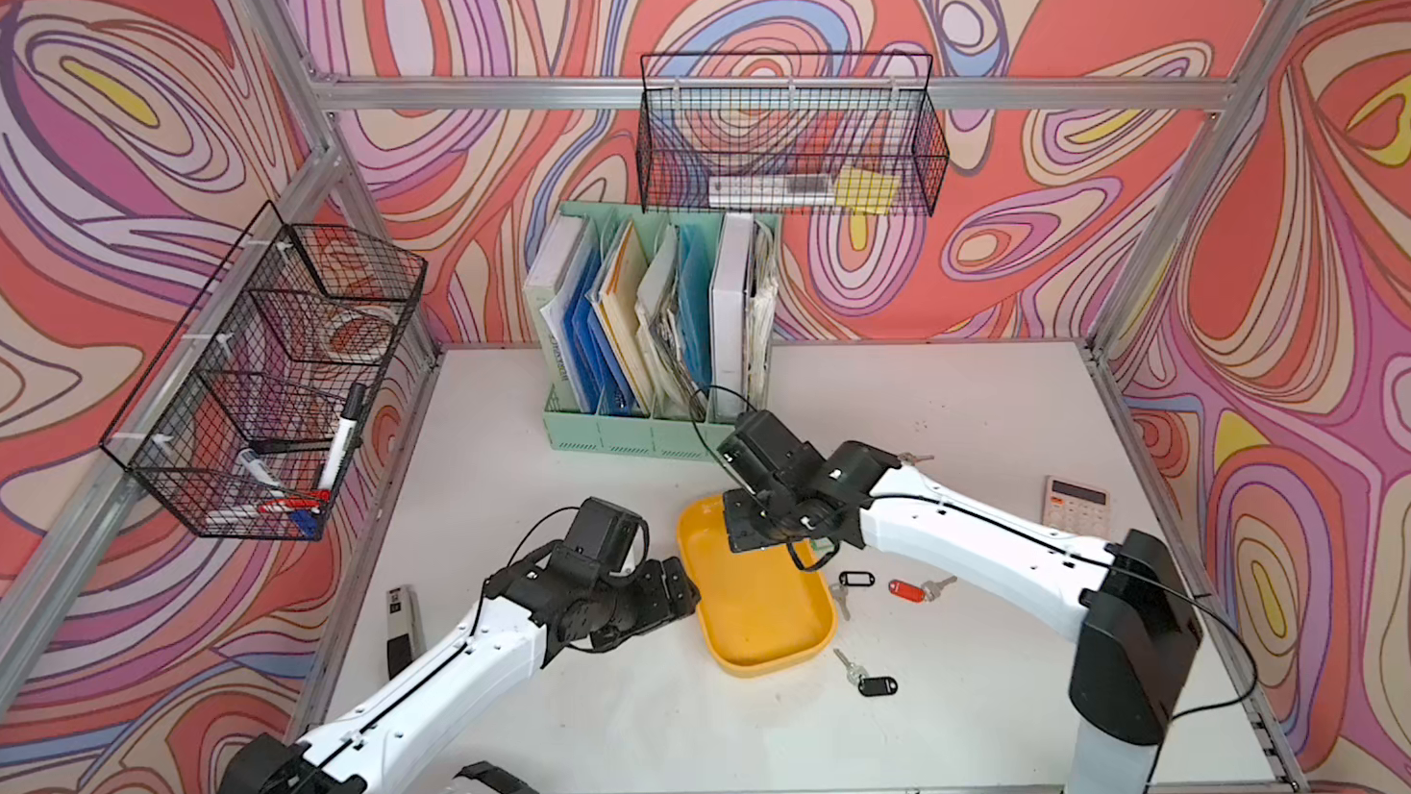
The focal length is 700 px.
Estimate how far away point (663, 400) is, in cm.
106.4
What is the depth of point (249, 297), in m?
0.761
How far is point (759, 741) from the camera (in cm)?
83.4
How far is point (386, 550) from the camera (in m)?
0.991
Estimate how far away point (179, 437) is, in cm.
66.6
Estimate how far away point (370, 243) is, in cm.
84.5
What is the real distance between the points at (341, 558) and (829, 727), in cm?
71.6
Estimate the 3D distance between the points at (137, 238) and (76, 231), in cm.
6.7
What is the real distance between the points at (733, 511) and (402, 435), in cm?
69.7
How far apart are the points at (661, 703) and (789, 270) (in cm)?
68.6
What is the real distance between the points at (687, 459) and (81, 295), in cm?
69.6
